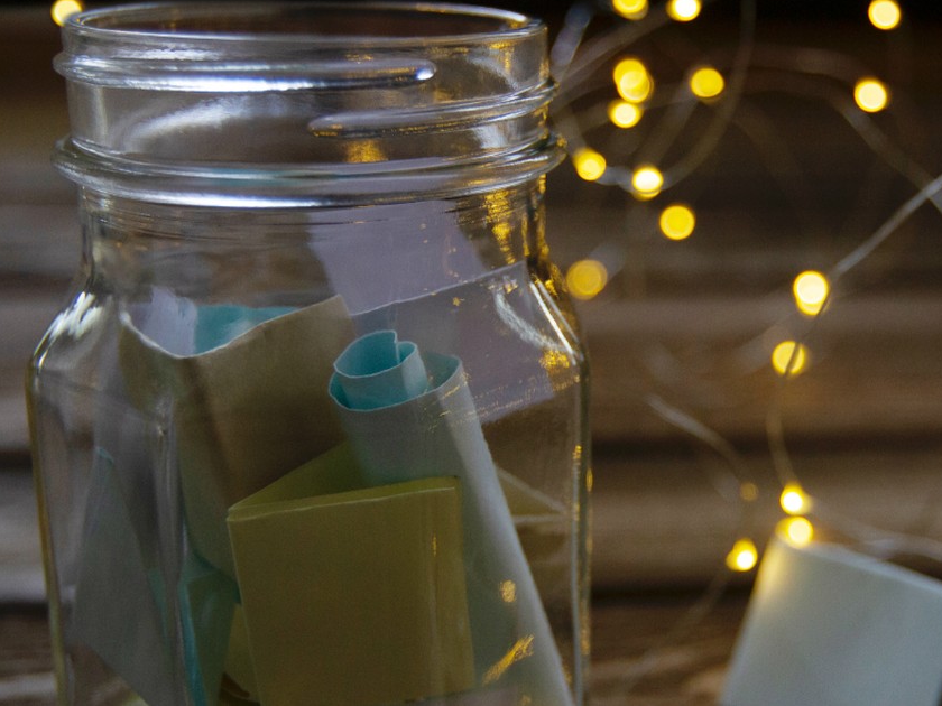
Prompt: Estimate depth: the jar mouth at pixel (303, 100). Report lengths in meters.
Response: 0.266

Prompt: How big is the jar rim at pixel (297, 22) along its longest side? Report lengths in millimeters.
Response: 77

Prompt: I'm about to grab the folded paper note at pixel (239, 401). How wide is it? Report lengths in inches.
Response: 1.3

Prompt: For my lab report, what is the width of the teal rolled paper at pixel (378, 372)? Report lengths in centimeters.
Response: 1.3

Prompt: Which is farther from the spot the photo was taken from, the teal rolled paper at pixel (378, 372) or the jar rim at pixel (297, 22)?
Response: jar rim

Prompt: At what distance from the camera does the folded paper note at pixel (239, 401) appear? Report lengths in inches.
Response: 10.6

